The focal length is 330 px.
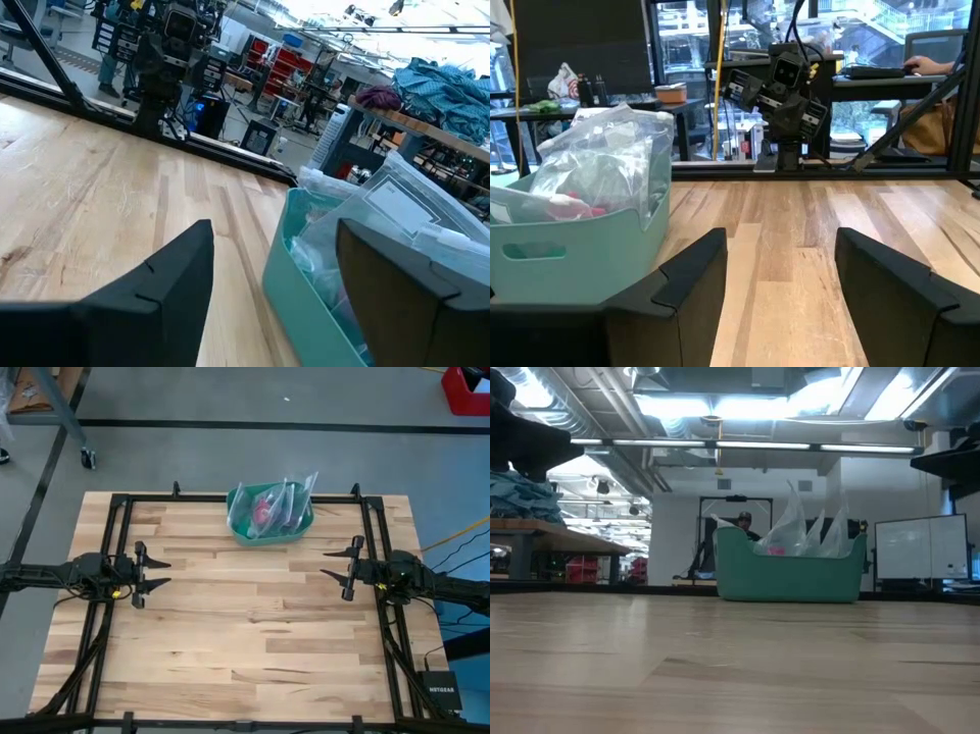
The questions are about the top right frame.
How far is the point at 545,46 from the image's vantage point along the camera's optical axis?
3334 millimetres

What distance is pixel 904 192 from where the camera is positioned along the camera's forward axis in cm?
65.3

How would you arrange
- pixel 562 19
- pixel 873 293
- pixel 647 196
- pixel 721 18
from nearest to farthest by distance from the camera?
1. pixel 873 293
2. pixel 647 196
3. pixel 721 18
4. pixel 562 19

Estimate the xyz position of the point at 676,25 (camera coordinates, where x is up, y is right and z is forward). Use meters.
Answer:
(1.646, -0.607, 3.446)

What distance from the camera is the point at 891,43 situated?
3.13 m

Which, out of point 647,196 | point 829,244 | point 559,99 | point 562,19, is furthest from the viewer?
point 562,19

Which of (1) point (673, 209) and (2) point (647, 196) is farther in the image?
(1) point (673, 209)

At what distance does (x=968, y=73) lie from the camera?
2.086ft

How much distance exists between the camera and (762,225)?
0.55 m

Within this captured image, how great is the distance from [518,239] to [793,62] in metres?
0.47

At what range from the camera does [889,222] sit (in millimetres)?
533

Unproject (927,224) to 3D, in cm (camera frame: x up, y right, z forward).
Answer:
(-6.6, 30.8, 51.8)

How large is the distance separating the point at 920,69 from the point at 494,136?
426.3 cm

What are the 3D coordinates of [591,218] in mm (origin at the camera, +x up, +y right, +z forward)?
(-33, -133, 310)

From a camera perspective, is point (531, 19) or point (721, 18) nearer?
point (721, 18)

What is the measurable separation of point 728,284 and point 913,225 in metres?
0.32

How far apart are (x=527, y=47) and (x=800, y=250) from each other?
3.90m

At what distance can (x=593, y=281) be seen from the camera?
0.34 metres

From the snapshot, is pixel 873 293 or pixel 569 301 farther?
pixel 569 301

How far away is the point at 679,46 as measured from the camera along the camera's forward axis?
3.51m

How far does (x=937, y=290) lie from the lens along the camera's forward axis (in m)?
0.06

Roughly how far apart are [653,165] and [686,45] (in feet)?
11.01

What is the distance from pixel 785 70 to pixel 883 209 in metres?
0.30
